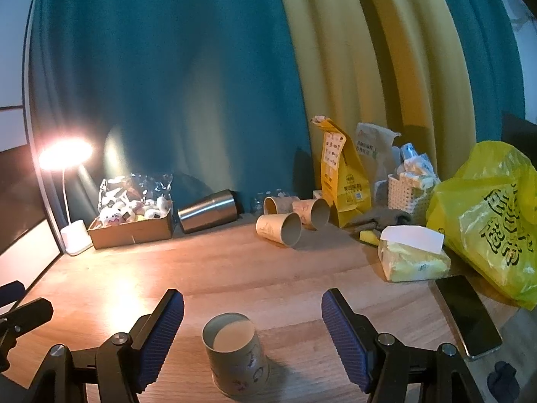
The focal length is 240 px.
If a gripper meant to grasp the leftmost of the desk lamp at 70,152 or the beige paper cup at 280,228 in the image slipped onto the other one, which did it end up grasping?
the beige paper cup
A curtain is raised over the photo from its bottom edge. Which of the desk lamp at 70,152 or the beige paper cup at 280,228 gets covered first?
the beige paper cup
Seen from the camera, does reaching the beige paper cup at 280,228 from its left put the hand between the desk lamp at 70,152 and the beige paper cup at 280,228?
yes
If you spun the picture half a turn, which of the beige paper cup at 280,228 or the desk lamp at 70,152 would sit lower in the frame?
the desk lamp
